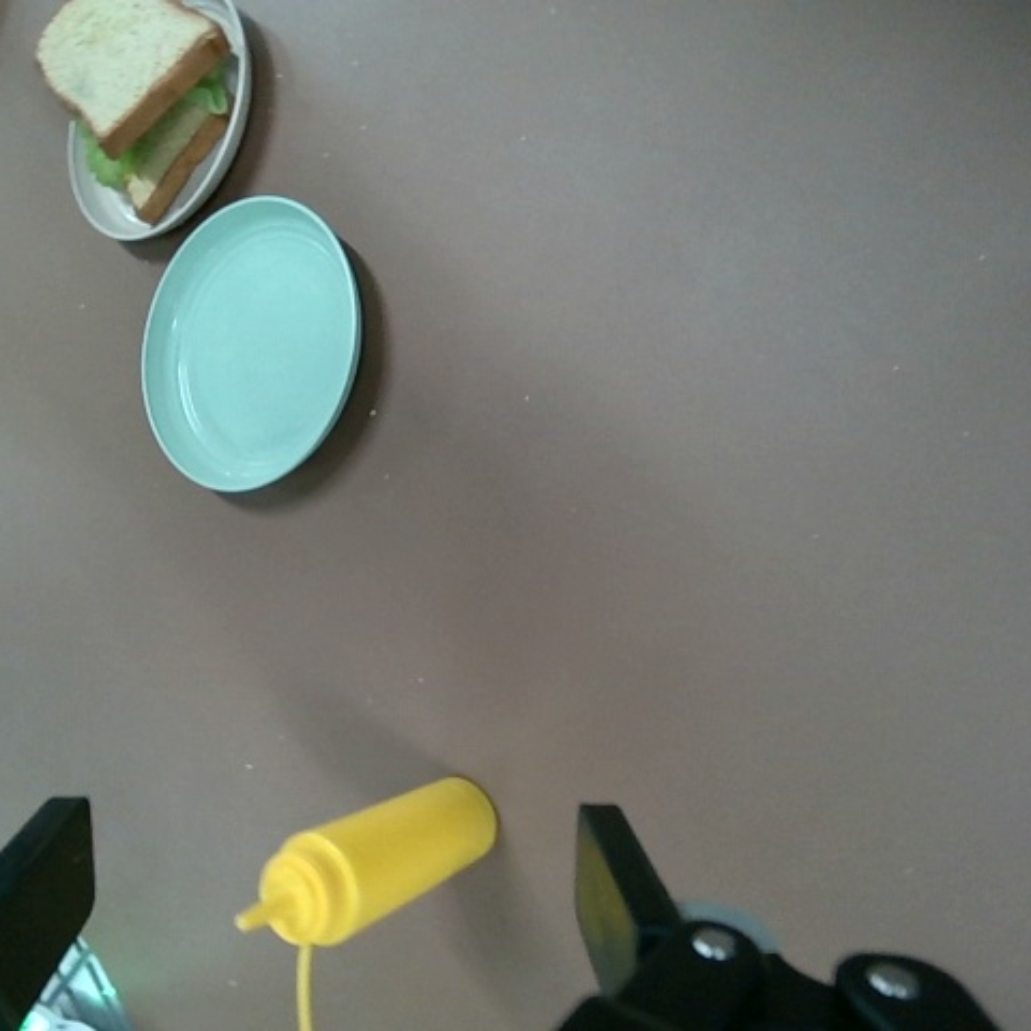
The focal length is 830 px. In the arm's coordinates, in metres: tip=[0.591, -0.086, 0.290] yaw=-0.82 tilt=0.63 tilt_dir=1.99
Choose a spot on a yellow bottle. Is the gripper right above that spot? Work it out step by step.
Yellow bottle: at (351, 870)
Going straight down, the gripper lands at: (705, 675)
Offset right in the picture ≈ -0.120 m
Offset up in the picture ≈ -0.078 m
Picture right, in the arm's axes = (cos(yaw), sin(yaw)) = (cos(-0.82), sin(-0.82)) = (0.682, -0.731)
Picture up, in the arm's axes = (-sin(yaw), cos(yaw)) = (0.731, 0.682)
Move = offset right × picture right + offset up × picture up = -0.120 × (0.682, -0.731) + (-0.078) × (0.731, 0.682) = (-0.139, 0.035) m
New position = tip + move = (0.591, -0.086) + (-0.139, 0.035) = (0.452, -0.051) m
Distance to move = √((-0.139)² + 0.035²) = 0.143 m
Lined up (within 0.02 m)? 0.143 ≥ 0.02, so no
